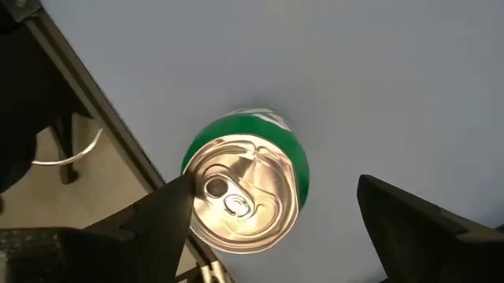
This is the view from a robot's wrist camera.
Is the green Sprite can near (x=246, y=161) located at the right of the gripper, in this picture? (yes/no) No
